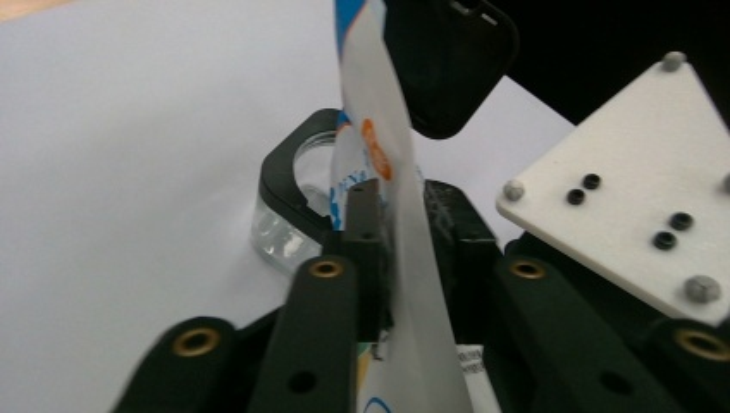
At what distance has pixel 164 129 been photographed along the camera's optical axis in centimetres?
26.8

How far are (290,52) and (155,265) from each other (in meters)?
0.230

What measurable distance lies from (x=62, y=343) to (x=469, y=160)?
324mm

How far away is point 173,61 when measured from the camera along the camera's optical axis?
0.303m

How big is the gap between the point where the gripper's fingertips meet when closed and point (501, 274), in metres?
0.045

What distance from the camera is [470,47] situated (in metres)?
0.184

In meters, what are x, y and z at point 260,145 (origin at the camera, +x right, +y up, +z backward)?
(-0.081, 0.047, -0.288)

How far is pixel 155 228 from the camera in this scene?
231 millimetres

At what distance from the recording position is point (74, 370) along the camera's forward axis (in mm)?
184

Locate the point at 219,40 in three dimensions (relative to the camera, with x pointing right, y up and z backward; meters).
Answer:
(-0.130, 0.148, -0.331)

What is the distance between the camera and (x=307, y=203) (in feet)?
0.591

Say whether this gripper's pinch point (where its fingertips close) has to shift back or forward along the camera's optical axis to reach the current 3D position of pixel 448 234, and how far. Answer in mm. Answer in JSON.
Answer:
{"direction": "back", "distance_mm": 25}

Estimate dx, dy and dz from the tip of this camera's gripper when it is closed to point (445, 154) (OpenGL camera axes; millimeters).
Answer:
(65, 51, -238)

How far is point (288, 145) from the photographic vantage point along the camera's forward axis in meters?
0.194

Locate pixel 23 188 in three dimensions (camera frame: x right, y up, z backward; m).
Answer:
(-0.202, 0.011, -0.219)

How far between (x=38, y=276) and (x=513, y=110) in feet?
1.429

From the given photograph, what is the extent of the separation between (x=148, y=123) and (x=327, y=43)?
0.628 ft

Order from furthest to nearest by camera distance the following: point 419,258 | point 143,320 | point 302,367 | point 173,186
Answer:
point 173,186
point 143,320
point 419,258
point 302,367

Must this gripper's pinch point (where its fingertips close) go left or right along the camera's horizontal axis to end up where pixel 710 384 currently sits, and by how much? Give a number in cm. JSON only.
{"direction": "right", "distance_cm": 3.8}

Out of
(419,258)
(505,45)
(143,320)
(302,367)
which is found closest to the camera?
(302,367)

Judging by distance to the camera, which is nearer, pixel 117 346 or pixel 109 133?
pixel 117 346

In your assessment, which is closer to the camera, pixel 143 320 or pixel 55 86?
pixel 143 320

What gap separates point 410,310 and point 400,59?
0.528 feet

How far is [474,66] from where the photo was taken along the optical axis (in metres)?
0.188

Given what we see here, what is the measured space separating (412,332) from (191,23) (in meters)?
0.356

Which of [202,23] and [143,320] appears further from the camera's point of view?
[202,23]

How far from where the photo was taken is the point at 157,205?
239 mm
